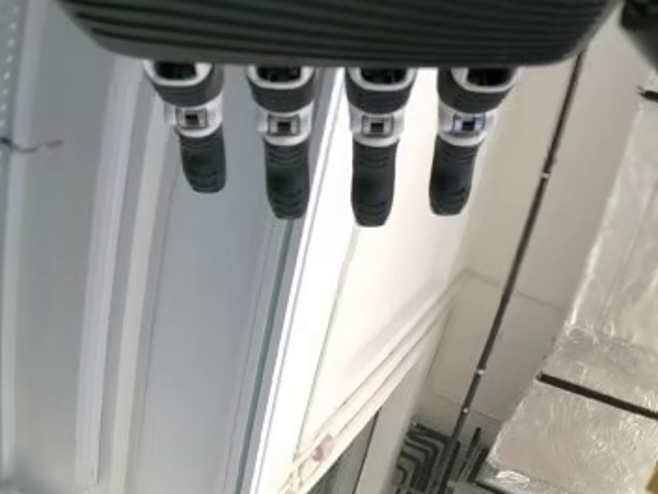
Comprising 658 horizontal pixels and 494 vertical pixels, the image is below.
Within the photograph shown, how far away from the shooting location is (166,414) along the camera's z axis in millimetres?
884

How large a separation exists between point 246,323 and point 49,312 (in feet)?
1.188

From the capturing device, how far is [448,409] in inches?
115.52

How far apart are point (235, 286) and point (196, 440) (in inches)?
8.26

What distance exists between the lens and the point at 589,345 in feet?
7.812

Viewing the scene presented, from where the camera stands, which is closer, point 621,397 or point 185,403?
point 185,403

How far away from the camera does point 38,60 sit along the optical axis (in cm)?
97.1

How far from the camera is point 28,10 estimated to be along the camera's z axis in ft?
3.173

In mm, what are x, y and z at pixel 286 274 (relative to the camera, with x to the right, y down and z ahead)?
(-46, 30, 778)

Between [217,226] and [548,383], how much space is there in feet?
6.350

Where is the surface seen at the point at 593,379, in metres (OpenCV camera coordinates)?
(0.913, 0.466, 2.384)

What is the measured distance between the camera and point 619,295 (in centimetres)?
230.8

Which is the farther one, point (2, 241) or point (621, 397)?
point (621, 397)

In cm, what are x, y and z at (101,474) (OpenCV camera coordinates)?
(-30.8, 31.0, 92.6)

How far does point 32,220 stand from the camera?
100.3cm

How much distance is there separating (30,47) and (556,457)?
7.270ft

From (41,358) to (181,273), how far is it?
0.325 meters

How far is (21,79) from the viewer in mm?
991

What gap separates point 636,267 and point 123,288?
6.210ft

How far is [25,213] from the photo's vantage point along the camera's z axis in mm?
1013
